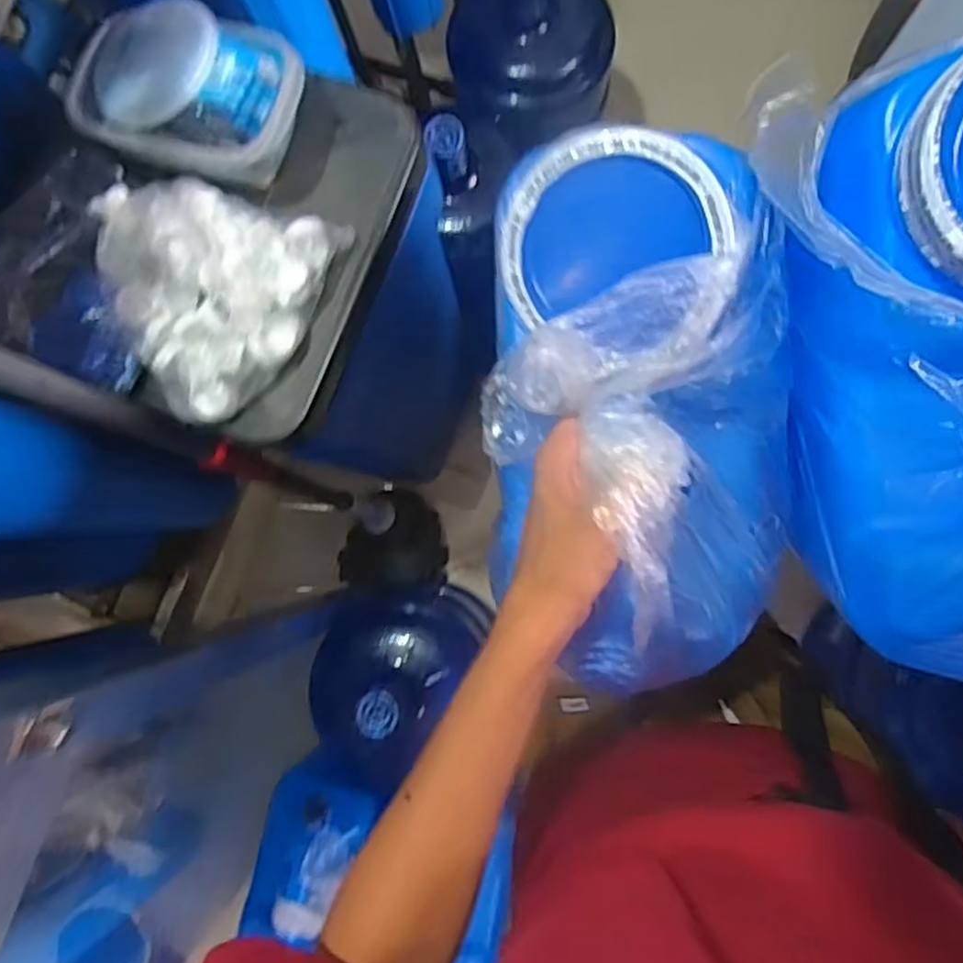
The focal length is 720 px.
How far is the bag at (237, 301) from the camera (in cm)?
58.0
